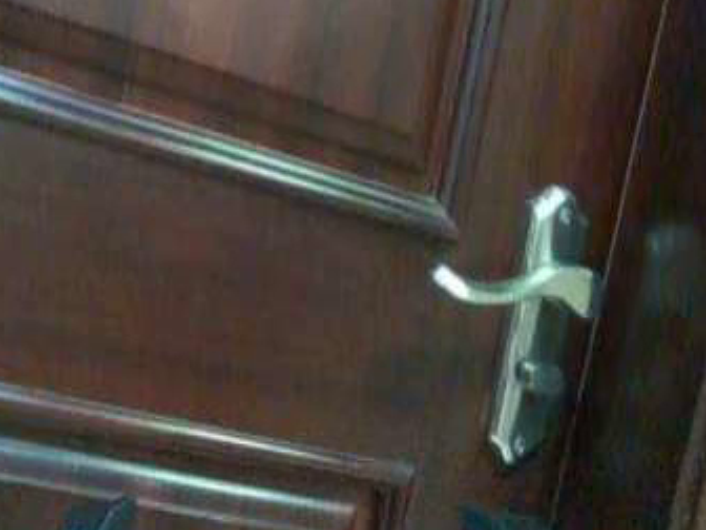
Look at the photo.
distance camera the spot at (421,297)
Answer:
about 47.1cm
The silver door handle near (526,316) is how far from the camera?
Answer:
about 48.5cm
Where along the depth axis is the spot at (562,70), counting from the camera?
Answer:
about 48.5cm
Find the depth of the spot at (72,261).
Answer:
about 39.6cm
